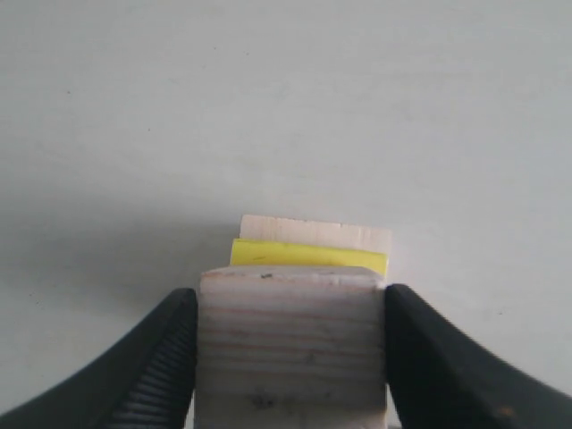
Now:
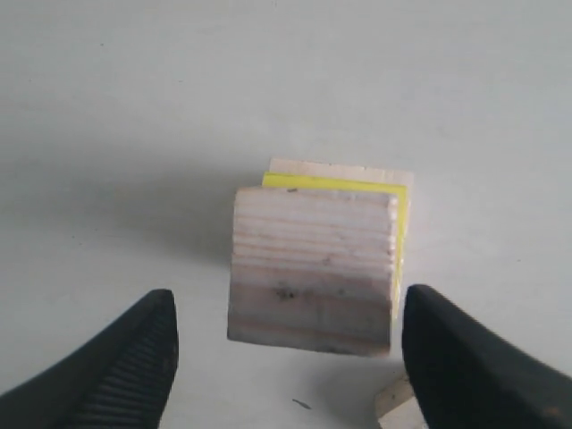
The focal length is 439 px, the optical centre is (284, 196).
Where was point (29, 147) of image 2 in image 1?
out of view
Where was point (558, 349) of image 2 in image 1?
hidden
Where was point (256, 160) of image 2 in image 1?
[226, 212]
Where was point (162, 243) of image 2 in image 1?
[125, 306]
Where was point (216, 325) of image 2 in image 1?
hidden
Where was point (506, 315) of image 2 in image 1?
hidden
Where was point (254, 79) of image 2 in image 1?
[221, 127]
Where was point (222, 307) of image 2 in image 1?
hidden
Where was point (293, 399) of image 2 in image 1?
out of view
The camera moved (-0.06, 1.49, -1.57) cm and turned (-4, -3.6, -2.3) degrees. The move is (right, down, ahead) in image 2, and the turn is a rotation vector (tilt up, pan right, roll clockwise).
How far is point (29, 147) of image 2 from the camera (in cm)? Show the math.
Same point in image 1: out of view, so can't triangulate
Depth by eye ≈ 36.9 cm
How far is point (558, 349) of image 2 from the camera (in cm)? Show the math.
Same point in image 1: hidden, so can't triangulate
Depth by eye ≈ 28.8 cm
